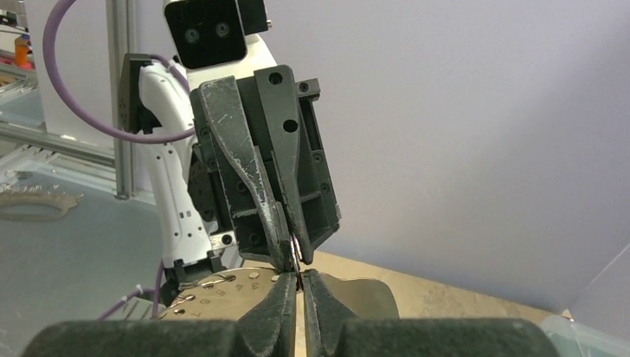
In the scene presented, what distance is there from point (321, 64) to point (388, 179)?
0.258 meters

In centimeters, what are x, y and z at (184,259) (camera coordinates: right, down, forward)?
(-17.7, 11.0, 50.2)

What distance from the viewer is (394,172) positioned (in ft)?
2.436

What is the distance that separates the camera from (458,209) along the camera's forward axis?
30.22 inches

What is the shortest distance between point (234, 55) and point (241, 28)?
17 millimetres

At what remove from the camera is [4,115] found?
987 mm

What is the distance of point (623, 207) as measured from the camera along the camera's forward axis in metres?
0.730

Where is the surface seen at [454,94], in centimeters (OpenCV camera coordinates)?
(24.1, -14.3, 65.9)

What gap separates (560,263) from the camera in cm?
80.8

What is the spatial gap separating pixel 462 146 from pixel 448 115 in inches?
2.65

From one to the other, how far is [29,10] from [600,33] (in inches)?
39.31

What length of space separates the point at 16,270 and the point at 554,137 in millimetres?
950

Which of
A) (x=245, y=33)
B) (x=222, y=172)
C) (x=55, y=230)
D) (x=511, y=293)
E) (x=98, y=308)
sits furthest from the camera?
(x=511, y=293)

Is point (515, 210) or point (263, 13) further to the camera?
point (515, 210)

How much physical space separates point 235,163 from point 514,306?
0.854 metres

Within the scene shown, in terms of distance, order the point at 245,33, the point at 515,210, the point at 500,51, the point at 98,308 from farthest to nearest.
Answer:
the point at 515,210
the point at 500,51
the point at 98,308
the point at 245,33

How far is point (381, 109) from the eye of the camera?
0.684 m

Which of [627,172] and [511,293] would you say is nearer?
[627,172]

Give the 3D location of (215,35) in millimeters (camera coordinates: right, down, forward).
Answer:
(-58, -83, 219)

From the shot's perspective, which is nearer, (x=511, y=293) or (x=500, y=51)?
(x=500, y=51)

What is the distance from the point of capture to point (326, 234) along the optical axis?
215 millimetres

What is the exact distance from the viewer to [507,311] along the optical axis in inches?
31.65

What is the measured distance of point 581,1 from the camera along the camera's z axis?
574mm
